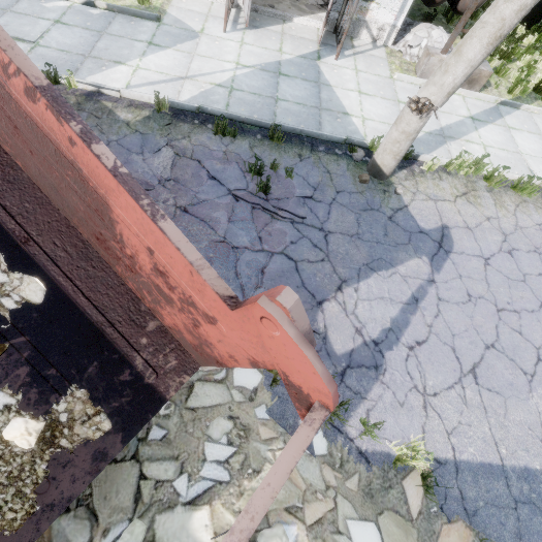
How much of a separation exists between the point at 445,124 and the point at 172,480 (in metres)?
8.92

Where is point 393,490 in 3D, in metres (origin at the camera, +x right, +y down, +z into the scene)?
(1.36, 2.44, 3.84)

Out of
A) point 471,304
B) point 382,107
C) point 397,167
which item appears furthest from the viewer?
point 382,107

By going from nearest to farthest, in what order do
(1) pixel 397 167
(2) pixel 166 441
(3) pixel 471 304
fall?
(2) pixel 166 441 < (3) pixel 471 304 < (1) pixel 397 167

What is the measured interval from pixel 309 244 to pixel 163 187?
2.54 metres

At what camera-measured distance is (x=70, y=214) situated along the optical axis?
232 cm

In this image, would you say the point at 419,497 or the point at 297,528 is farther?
the point at 419,497

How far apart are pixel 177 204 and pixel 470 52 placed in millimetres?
4670

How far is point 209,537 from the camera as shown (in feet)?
9.05

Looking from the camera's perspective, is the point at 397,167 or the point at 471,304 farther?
the point at 397,167

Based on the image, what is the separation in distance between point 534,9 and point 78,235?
682 inches

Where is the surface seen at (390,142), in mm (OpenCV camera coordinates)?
(2105, -2271, 5818)

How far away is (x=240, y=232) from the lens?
5136 millimetres

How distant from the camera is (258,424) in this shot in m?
3.73

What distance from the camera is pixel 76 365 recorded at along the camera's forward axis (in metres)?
2.31

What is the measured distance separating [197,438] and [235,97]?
637 cm

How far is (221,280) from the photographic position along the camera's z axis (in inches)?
58.9

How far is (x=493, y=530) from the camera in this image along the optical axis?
12.9ft

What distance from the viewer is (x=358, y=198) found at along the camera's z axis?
6092mm

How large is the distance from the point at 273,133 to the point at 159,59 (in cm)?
324

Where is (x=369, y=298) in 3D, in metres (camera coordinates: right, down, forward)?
(1.47, 0.41, 5.08)

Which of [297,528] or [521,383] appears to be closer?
[297,528]

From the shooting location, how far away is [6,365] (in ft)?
6.98
